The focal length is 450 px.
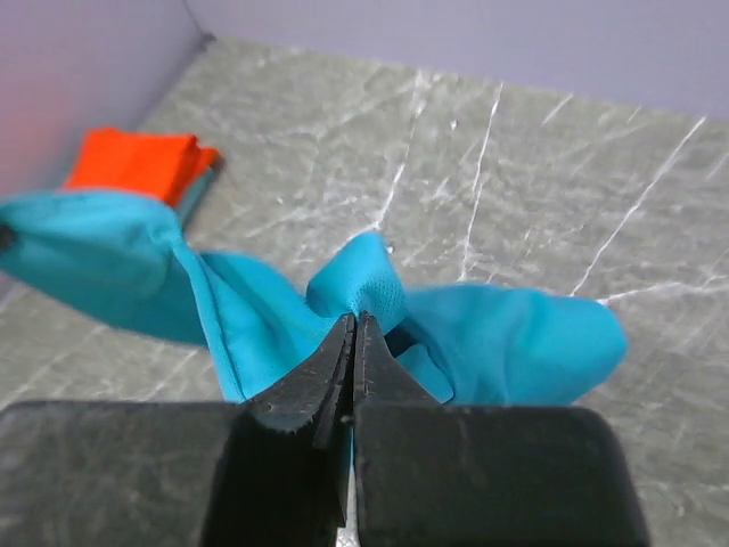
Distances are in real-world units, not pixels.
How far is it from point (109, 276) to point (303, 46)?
59.4cm

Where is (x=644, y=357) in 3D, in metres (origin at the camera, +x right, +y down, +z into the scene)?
(0.257, 0.082, 0.421)

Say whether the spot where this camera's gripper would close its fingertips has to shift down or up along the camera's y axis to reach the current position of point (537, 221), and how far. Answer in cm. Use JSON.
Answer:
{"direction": "up", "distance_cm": 7.5}

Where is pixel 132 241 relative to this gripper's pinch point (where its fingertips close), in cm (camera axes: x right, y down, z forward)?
(-14.1, -3.7, 12.1)

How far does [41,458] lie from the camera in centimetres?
3.1

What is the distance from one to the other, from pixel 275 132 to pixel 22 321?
0.445 m

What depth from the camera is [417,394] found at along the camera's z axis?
0.083m

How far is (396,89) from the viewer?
0.646 metres

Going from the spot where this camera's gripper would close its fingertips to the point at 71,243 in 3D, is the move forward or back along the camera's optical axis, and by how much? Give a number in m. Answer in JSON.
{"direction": "forward", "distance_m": 0.122}

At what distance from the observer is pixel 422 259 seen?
0.519 m

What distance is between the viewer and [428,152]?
0.584 meters

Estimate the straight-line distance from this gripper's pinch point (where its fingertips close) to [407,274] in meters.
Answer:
0.369

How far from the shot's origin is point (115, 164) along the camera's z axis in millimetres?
633

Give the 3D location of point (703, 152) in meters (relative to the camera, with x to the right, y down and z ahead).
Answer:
(0.371, -0.134, 0.497)

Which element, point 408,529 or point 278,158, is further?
point 278,158

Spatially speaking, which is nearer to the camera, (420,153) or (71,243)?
(71,243)

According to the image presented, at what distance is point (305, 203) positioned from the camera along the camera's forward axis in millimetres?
594

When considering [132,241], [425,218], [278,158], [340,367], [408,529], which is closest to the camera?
[408,529]

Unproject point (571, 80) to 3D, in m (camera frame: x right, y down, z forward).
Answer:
(0.251, -0.242, 0.563)

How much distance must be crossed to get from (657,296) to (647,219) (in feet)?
0.295

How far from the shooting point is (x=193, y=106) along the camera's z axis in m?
0.738

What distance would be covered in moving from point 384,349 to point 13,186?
2.532 feet

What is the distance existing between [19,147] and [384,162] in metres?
0.531

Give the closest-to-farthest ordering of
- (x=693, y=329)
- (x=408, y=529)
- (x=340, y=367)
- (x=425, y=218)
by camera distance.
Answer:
(x=408, y=529) < (x=340, y=367) < (x=693, y=329) < (x=425, y=218)

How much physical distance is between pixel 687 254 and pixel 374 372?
48.3 cm

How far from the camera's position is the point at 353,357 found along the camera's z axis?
0.107 metres

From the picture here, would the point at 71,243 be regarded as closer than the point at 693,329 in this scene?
Yes
